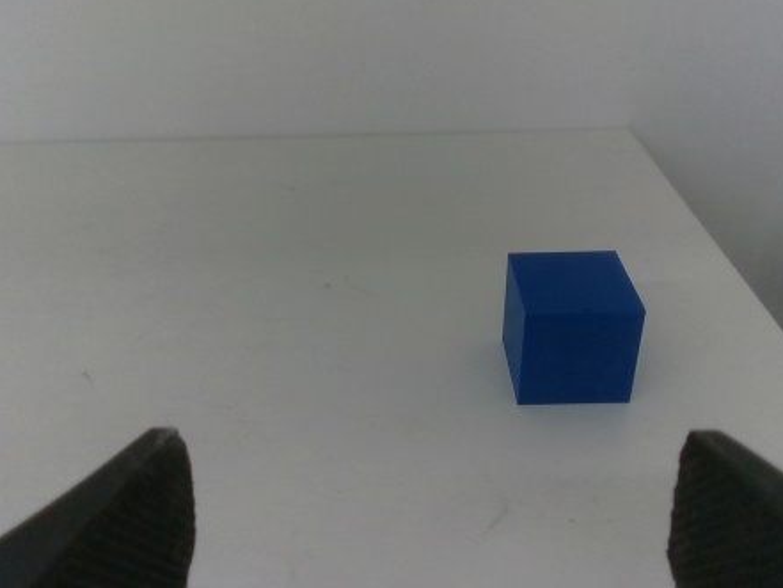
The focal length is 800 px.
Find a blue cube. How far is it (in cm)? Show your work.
Location: (574, 304)
Endpoints: (572, 253), (575, 402)
Size in pixels = sqrt((575 - 572)^2 + (402 - 253)^2) = 149 px
True size ≈ 6.8 cm
Distance from the camera = focal length * true size / size in pixels = 800 * 6.8 / 149 = 36.5 cm
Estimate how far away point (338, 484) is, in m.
0.326
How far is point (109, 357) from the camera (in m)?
0.397
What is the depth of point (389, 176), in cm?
57.4
